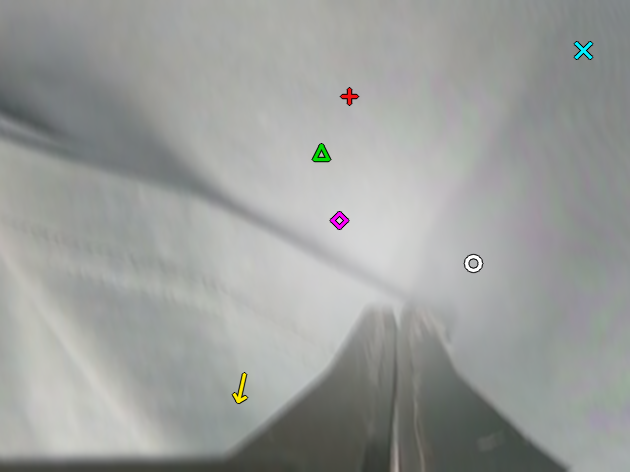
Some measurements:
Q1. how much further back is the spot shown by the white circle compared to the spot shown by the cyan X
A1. 2.2cm

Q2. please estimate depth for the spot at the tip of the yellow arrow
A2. 20.0cm

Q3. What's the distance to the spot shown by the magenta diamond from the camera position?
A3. 17.3cm

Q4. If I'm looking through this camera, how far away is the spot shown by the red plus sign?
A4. 16.3cm

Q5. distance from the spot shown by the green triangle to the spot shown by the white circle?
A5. 4.1cm

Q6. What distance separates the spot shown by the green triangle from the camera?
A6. 17.0cm

